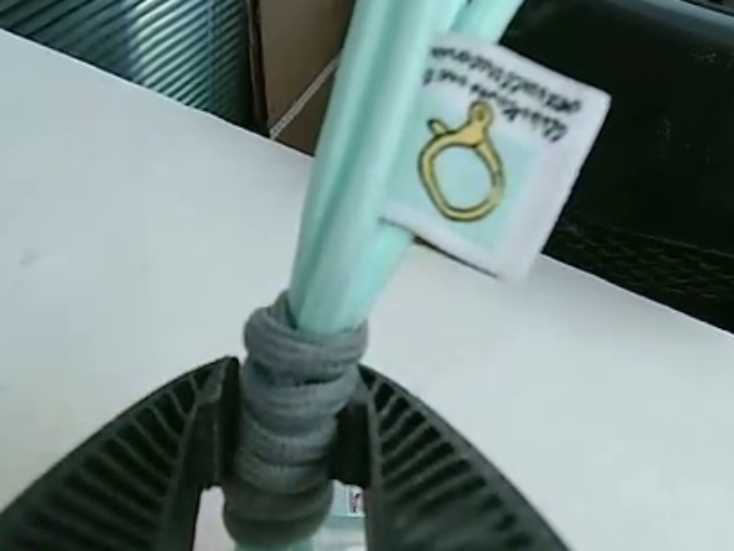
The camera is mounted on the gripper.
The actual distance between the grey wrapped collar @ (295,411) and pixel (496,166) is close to 5 cm.
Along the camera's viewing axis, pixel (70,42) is 108 cm out.
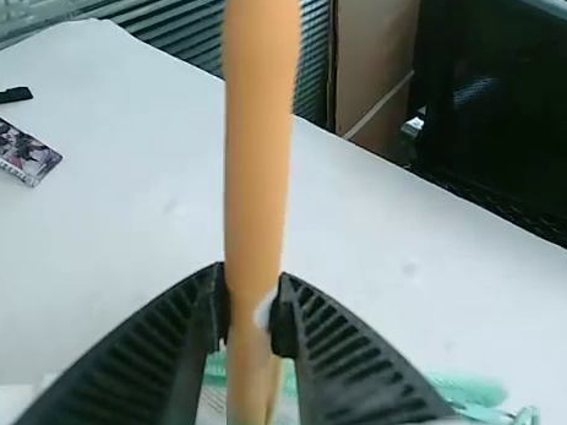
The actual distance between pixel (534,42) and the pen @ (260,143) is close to 51 cm.
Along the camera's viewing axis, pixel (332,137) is 63 cm out.
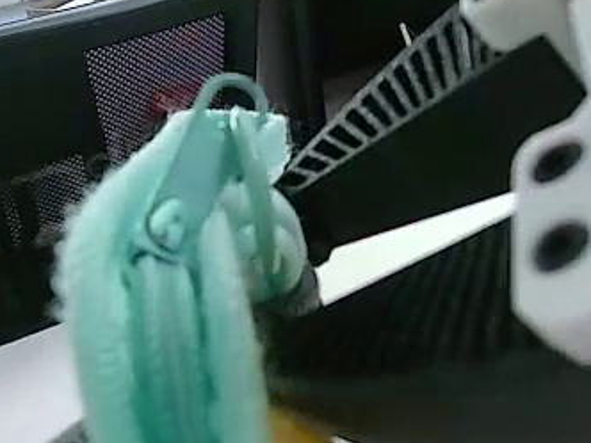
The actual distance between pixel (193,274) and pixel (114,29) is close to 53 cm.
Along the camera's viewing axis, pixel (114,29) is 59 cm out.
